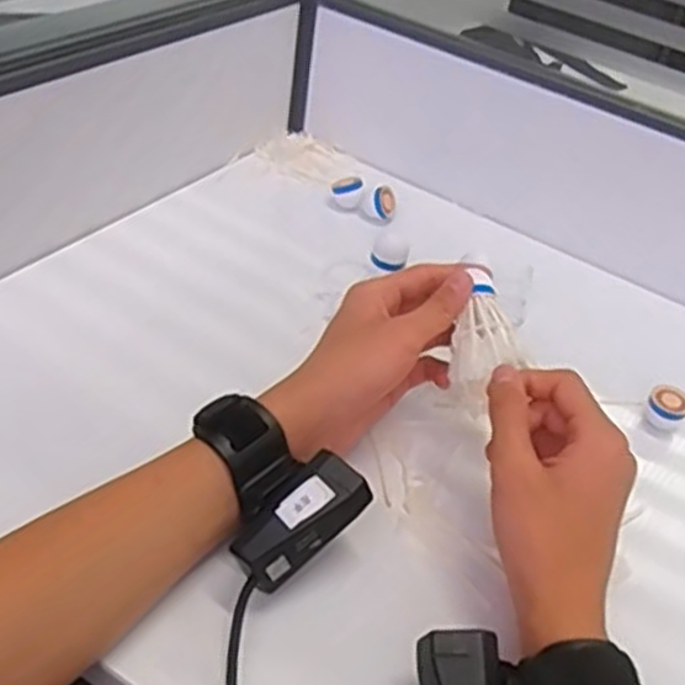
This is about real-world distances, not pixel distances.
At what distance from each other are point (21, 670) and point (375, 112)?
56.3 centimetres

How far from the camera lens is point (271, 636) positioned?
41.6cm

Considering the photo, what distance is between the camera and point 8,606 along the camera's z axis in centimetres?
35.6

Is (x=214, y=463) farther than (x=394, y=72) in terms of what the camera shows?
No

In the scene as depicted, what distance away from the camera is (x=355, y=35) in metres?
0.747

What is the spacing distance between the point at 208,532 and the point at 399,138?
461mm

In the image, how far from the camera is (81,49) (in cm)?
57.3

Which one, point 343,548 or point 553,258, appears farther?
point 553,258

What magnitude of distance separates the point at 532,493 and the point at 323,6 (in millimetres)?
510

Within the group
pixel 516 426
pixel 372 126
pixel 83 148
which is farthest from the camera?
pixel 372 126

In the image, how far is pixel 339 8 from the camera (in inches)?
29.16

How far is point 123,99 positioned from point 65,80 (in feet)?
0.179

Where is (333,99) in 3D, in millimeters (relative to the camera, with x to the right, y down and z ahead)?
(-8, -226, 790)

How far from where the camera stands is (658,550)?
48.9cm

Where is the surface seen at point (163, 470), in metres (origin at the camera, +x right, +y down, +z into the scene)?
(-0.085, 0.061, 0.417)

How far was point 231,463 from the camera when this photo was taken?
430mm

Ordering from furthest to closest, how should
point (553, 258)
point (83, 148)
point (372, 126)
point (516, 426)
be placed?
point (372, 126) > point (553, 258) > point (83, 148) > point (516, 426)

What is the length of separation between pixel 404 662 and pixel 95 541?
15.6cm

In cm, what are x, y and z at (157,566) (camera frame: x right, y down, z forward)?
(-8.5, 10.3, 40.4)

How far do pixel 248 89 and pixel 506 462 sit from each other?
1.466 feet

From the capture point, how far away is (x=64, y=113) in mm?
576

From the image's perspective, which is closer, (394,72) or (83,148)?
(83,148)

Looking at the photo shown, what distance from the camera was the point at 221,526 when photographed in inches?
16.82
